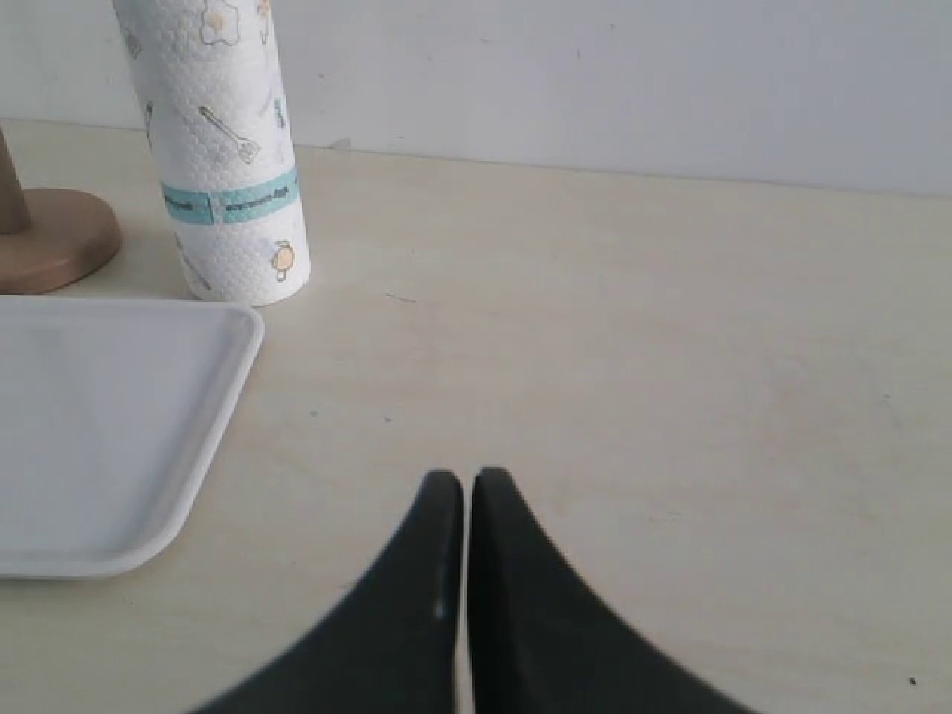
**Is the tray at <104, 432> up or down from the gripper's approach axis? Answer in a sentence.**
Shift down.

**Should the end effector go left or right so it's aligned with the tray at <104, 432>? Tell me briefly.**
The tray at <104, 432>? left.

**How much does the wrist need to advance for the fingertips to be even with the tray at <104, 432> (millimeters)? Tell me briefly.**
231 mm in the pointing direction.

